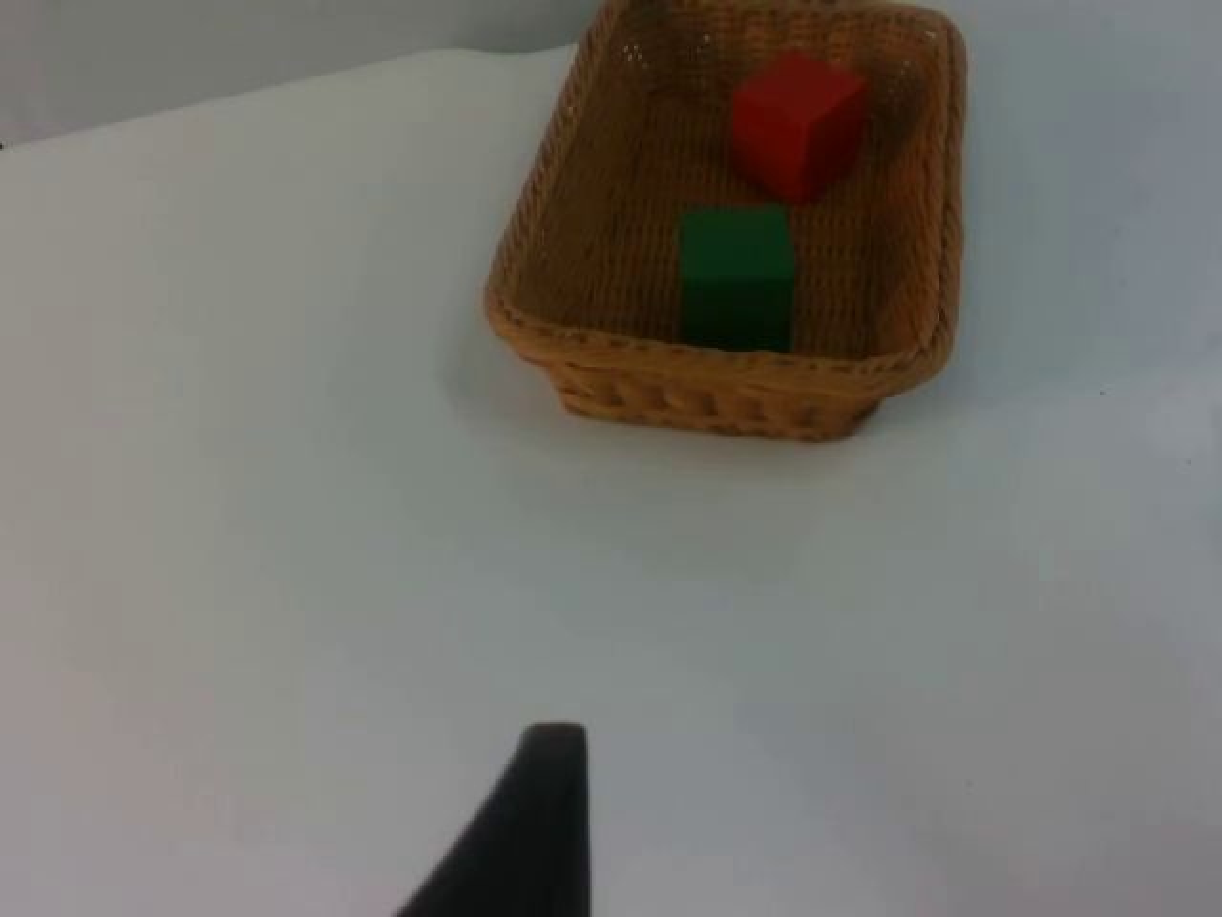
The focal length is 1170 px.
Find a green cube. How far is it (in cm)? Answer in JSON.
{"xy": [736, 249], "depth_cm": 50.6}
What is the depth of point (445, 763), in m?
0.426
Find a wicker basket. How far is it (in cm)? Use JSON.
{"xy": [583, 285], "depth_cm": 56.4}
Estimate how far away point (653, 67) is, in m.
0.660
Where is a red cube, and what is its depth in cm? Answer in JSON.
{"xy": [799, 113], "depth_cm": 57.6}
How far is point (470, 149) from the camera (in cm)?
66.6
